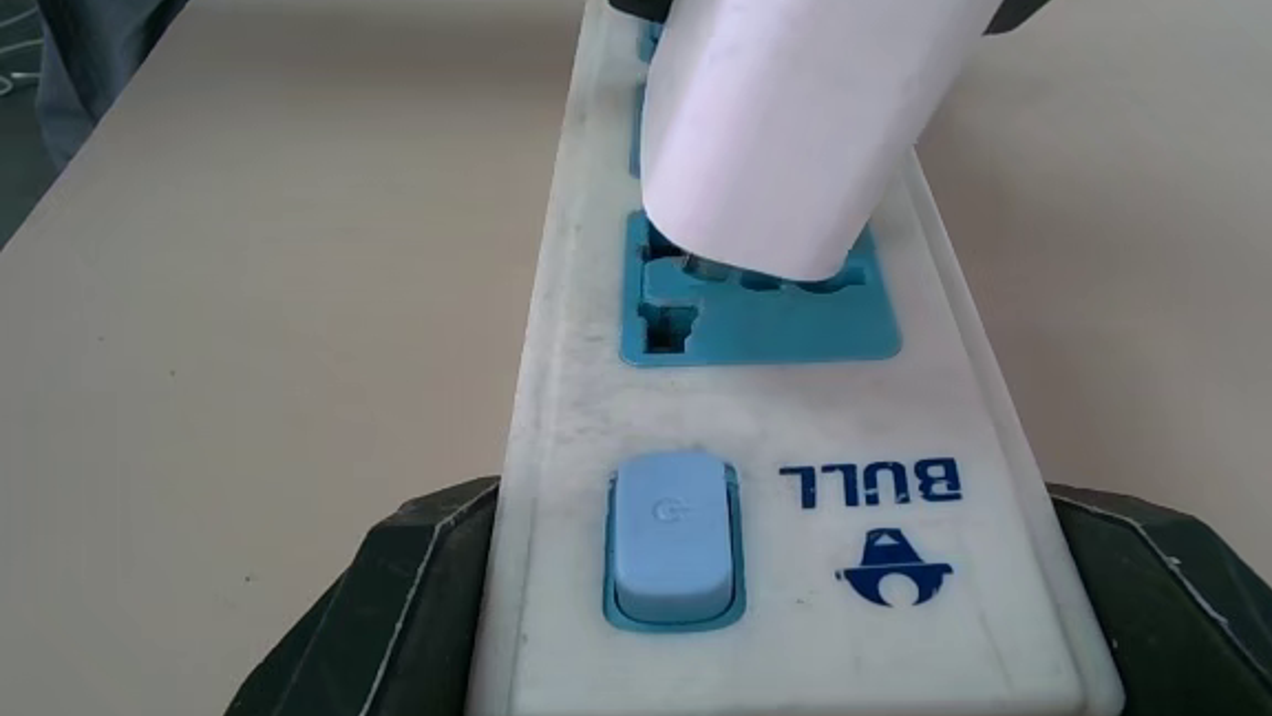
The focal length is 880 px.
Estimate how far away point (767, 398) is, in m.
0.093
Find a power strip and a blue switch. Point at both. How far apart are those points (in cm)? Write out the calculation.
Power strip: at (771, 562), depth ≈ 8.0 cm
Blue switch: at (668, 538), depth ≈ 7.8 cm
Gap across the image ≈ 1.0 cm
Depth gap = 8.0 − 7.8 = 0.2 cm
Straight-line distance = √(gap across the image² + depth gap²) = √(1.0² + 0.2²) = 1.0 cm
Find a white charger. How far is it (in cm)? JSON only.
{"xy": [804, 74], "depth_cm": 7.6}
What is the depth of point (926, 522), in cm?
8.2
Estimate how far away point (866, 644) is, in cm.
7.4
